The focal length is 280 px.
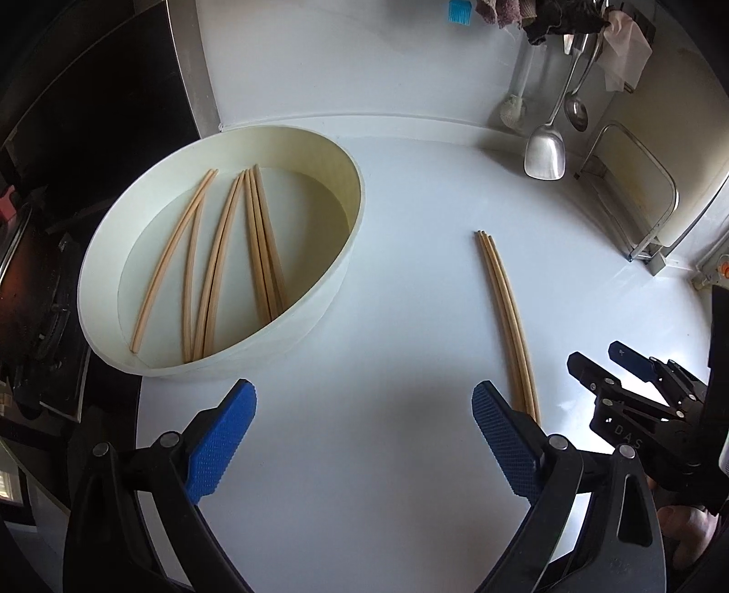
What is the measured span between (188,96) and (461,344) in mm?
438

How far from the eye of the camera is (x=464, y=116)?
0.37 m

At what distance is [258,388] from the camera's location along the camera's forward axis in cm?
20.8

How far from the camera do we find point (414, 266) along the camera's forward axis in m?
0.27

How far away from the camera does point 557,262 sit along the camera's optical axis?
0.29m

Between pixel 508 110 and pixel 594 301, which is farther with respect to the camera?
pixel 508 110

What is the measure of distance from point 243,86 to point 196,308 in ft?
1.13

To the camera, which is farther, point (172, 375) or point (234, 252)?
point (234, 252)

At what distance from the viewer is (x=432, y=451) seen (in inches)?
7.46

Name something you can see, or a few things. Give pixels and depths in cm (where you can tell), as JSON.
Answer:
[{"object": "white tabletop", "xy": [410, 297], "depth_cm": 25.4}, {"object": "round white tub", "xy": [319, 301]}, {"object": "dark stove", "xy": [41, 283]}]

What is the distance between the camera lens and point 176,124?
259 millimetres

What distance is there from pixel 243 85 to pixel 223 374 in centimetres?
40.5

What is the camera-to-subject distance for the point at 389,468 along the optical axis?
0.601ft

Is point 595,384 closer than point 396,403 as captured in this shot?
Yes

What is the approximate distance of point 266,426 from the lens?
19.4 centimetres

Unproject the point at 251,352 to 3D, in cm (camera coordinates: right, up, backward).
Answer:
(-6.7, -2.8, -15.6)

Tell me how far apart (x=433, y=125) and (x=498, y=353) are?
14.32 inches

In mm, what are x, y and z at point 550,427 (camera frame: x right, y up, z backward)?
(170, -111, -196)
